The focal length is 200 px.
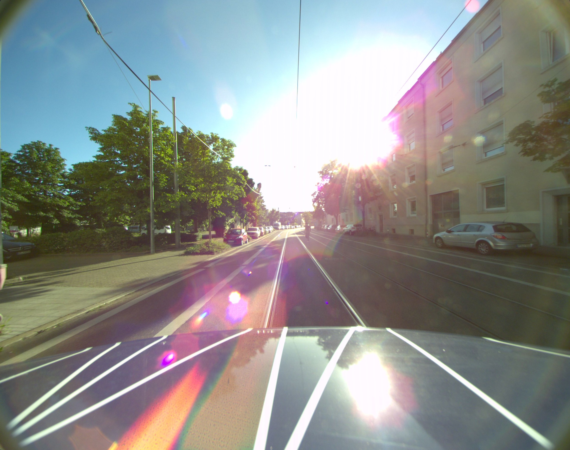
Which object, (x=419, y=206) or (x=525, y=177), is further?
(x=419, y=206)

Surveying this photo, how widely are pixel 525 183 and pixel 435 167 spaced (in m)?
6.64

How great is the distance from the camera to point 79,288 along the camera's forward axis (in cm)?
580

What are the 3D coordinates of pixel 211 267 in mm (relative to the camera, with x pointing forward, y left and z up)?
(8617, 3221, -1750)

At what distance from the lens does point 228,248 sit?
1463 cm

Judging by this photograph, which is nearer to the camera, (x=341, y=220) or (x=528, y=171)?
(x=528, y=171)

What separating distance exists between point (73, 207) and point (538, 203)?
140 feet

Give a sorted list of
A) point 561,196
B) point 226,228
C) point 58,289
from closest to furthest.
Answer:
point 58,289, point 561,196, point 226,228

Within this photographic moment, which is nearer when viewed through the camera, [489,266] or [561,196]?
[489,266]

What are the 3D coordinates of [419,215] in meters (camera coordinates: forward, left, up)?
(18.31, -12.22, 1.12)

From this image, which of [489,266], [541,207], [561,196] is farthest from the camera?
[541,207]

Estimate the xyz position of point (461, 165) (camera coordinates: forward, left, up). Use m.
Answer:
(13.72, -12.00, 4.21)

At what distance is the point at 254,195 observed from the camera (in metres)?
23.1

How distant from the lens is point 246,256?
11552 millimetres

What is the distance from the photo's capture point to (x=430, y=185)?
16708mm

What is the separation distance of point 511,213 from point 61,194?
40426 millimetres

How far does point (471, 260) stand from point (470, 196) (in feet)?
23.5

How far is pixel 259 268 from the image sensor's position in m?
7.97

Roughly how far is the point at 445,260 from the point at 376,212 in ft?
65.5

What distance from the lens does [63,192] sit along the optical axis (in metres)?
24.2

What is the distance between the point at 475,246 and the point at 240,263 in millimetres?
10698

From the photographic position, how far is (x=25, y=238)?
38.7 ft

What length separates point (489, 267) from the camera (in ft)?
23.2
